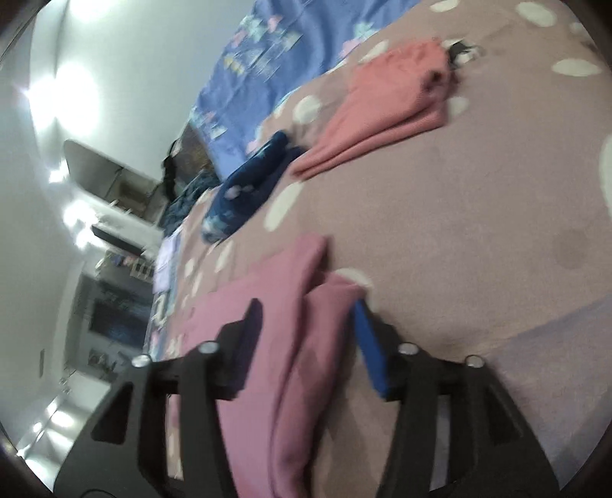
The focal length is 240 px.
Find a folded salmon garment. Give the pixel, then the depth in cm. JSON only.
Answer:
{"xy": [394, 115], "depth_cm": 16.6}

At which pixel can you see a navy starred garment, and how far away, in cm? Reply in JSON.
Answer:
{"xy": [245, 192], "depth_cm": 41.1}

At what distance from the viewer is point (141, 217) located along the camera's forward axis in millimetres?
3158

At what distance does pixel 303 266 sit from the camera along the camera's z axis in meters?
0.17

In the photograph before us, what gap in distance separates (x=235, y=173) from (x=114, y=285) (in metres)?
5.09

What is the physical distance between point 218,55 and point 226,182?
0.96m

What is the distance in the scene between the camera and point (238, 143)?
1.00 meters

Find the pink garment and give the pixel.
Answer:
(283, 345)

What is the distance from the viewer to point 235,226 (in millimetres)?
471

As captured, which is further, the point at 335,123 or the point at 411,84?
the point at 335,123

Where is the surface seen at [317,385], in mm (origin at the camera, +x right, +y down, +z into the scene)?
(6, 80, 116)

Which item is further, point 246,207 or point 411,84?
point 246,207

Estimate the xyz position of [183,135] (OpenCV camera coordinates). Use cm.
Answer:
(-73.5, -64.5, 116.1)

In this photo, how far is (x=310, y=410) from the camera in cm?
11.0

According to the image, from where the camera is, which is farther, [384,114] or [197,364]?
[384,114]

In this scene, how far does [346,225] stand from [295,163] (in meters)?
0.14

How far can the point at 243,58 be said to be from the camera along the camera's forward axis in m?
0.74

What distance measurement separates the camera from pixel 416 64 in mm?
225

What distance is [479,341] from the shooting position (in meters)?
0.07

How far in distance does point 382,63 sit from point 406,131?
0.809ft
